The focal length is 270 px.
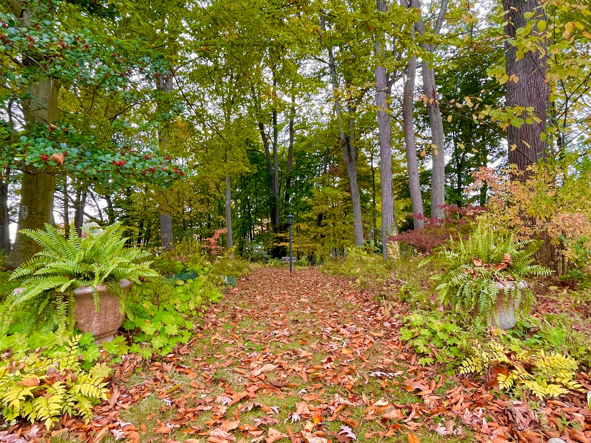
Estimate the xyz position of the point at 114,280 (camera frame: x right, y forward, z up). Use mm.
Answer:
(-1943, 2889, -634)

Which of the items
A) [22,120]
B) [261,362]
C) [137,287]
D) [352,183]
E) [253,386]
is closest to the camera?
[253,386]

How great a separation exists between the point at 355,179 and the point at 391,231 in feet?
14.8

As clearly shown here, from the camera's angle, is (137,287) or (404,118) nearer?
(137,287)

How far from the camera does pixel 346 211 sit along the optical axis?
16.2 metres

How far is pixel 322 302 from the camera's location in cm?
543

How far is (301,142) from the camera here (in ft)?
61.5

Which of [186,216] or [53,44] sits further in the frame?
[186,216]

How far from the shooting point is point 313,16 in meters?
5.46

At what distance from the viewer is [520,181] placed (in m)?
4.42

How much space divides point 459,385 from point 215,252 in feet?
20.4

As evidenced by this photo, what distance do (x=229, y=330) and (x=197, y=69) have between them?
23.8 ft

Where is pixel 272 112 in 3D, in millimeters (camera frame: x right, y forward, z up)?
(-1446, 16953, 6896)

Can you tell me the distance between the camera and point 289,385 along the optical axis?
2.57 meters

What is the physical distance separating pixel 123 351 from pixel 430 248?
18.7 ft

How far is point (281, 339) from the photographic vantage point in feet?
11.9

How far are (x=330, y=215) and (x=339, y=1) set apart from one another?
13.2 meters

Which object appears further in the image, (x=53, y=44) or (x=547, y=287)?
(x=547, y=287)

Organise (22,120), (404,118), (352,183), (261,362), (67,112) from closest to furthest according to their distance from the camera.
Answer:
(261,362) < (67,112) < (22,120) < (404,118) < (352,183)

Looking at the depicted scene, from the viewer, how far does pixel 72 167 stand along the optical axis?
285 cm

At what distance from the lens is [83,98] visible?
22.1 feet

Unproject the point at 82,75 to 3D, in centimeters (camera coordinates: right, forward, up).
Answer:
(-247, 312, 169)

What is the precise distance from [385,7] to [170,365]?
10297 millimetres
